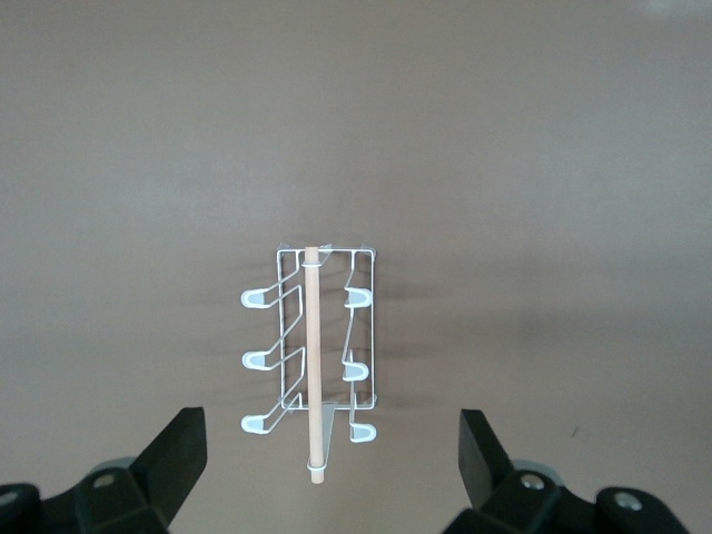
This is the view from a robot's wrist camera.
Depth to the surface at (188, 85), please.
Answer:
57.5 cm
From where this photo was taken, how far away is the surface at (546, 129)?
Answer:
57.6 cm
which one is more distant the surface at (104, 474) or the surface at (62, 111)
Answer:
The surface at (62, 111)
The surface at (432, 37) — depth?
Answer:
56.3 cm
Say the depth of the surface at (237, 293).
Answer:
60.7 cm
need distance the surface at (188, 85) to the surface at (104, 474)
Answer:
58.3 cm
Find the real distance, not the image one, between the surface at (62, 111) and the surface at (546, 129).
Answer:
65.6 cm
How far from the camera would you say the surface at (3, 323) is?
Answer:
61.6 cm
